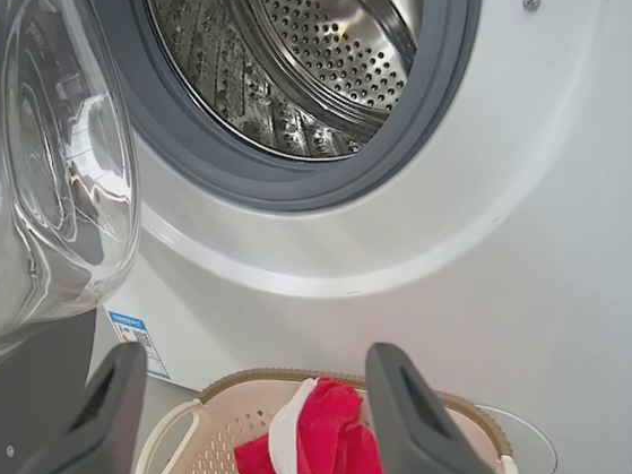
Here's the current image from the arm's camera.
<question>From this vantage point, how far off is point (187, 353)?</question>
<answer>26.6 in</answer>
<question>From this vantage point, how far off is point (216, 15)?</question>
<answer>32.1 in</answer>
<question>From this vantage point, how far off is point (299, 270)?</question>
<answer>21.1 in</answer>
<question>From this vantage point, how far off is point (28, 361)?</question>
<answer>13.5 in</answer>
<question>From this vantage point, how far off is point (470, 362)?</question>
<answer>18.8 in</answer>
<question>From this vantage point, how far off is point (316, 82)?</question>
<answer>33.5 in</answer>
